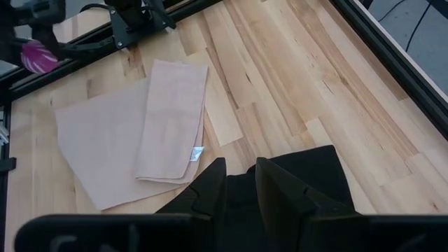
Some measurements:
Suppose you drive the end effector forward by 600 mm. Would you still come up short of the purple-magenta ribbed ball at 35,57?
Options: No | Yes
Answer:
No
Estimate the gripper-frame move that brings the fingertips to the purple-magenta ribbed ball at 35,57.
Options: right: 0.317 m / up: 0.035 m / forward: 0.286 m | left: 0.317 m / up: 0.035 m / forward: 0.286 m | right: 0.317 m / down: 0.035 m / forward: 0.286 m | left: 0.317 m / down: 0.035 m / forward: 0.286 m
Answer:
left: 0.317 m / up: 0.035 m / forward: 0.286 m
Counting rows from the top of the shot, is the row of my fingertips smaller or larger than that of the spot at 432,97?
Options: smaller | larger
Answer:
larger
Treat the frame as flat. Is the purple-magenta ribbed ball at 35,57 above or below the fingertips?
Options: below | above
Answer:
above
